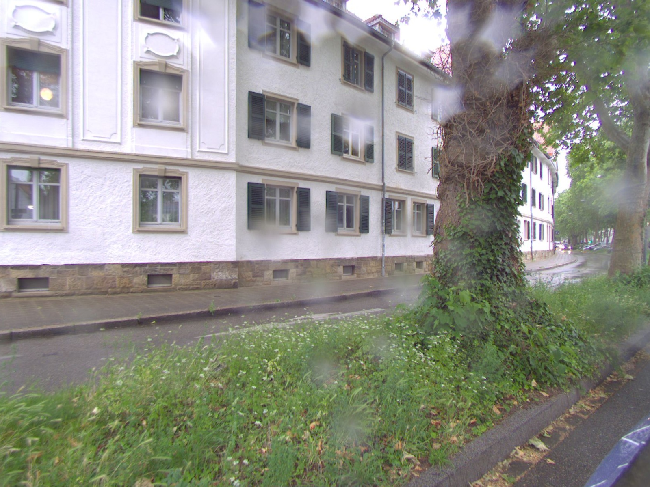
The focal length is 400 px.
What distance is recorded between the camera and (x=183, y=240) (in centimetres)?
1205

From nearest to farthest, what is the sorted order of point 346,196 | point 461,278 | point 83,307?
point 461,278, point 83,307, point 346,196

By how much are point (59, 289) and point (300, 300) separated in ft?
21.2

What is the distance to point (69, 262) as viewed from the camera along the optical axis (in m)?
10.7

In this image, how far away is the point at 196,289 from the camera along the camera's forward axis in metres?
12.1

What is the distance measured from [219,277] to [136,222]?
2868 millimetres

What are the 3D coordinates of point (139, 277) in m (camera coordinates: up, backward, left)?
(-0.95, -11.41, 5.34)

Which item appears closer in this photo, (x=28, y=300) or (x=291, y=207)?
(x=28, y=300)

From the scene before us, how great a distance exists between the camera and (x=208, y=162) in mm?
12260

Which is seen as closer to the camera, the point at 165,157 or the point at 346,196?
the point at 165,157

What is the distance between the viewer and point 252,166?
43.6 ft

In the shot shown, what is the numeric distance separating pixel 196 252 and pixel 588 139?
1924cm

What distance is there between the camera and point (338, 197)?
1591cm

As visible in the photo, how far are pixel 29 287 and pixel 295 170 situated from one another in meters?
8.58

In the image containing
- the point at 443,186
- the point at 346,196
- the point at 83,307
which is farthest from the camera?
the point at 346,196

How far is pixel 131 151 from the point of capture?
11.3 m

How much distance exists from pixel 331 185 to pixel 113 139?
768 centimetres

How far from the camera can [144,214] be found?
1190 cm

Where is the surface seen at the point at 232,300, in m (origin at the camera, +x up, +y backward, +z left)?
(-1.40, -10.28, 2.36)

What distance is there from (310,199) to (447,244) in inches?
399

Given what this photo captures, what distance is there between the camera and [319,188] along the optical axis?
15168 millimetres

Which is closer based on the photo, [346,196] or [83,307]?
[83,307]

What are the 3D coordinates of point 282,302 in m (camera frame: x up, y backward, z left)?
(-1.49, -10.45, 1.10)
